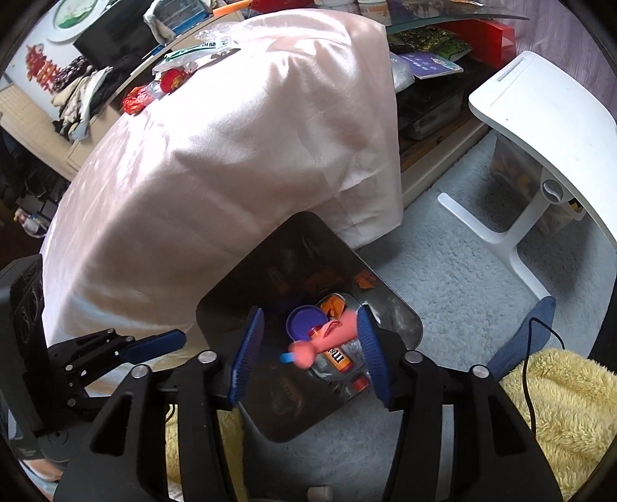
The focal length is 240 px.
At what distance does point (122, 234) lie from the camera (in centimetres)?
14.8

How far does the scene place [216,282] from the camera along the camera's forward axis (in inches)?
10.59

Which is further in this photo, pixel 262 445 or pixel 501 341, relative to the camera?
pixel 262 445

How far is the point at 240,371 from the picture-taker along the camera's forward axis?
0.075m

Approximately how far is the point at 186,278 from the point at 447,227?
473 mm

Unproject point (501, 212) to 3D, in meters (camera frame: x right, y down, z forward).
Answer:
(0.428, -0.091, 0.389)

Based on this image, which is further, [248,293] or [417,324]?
[248,293]

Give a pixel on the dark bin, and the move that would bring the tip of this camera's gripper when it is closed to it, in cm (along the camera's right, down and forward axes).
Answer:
(405, 309), offset (8.7, 1.3, 6.9)

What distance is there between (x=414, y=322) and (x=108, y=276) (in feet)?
0.918

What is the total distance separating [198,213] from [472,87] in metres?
0.544

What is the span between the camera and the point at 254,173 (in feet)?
0.613

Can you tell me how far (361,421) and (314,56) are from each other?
1.696 feet

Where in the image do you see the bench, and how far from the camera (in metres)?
[231, 155], 0.164 metres

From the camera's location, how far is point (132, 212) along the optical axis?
0.145 meters

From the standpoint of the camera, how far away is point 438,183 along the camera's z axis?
0.469 meters

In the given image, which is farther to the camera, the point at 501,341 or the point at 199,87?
the point at 501,341

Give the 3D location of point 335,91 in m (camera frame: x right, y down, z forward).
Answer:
(0.022, -0.131, 0.158)

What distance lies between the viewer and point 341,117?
0.588 feet

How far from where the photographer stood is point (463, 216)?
1.371 ft

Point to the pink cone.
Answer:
(328, 338)
